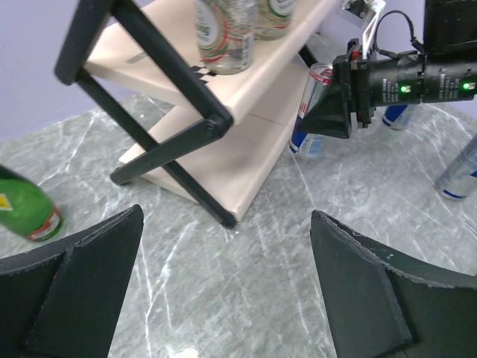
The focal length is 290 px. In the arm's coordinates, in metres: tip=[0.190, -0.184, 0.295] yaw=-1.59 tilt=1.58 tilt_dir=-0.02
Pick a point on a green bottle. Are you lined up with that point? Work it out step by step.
Green bottle: at (30, 215)
Where the gripper would land, going straight down: (229, 340)
Error right in the picture ≈ -0.286 m
Error up in the picture ≈ 0.138 m
Picture right, in the arm's axes = (cos(yaw), sin(yaw)) = (cos(-1.59), sin(-1.59)) = (-0.019, -1.000)
Picture up, in the arm's axes = (-sin(yaw), cos(yaw)) = (1.000, -0.019)
Move = error right · picture right + error up · picture up = -0.286 · (-0.019, -1.000) + 0.138 · (1.000, -0.019) = (0.143, 0.283) m
Target = tip + move = (0.190, -0.184) + (0.143, 0.283) = (0.333, 0.099) m
Distance to move = √(0.143² + 0.283²) = 0.317 m
Lined up (within 0.02 m)? 0.317 ≥ 0.02, so no
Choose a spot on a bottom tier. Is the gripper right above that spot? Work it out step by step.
Bottom tier: at (232, 167)
Where the gripper would land, going straight down: (229, 340)
Error right in the picture ≈ -0.003 m
Error up in the picture ≈ 0.269 m
Picture right, in the arm's axes = (cos(yaw), sin(yaw)) = (cos(-1.59), sin(-1.59)) = (-0.019, -1.000)
Picture up, in the arm's axes = (-sin(yaw), cos(yaw)) = (1.000, -0.019)
Move = error right · picture right + error up · picture up = -0.003 · (-0.019, -1.000) + 0.269 · (1.000, -0.019) = (0.269, -0.002) m
Target = tip + move = (0.190, -0.184) + (0.269, -0.002) = (0.459, -0.186) m
Distance to move = √(0.269² + (-0.002)²) = 0.269 m
Lined up (within 0.02 m)? 0.269 ≥ 0.02, so no
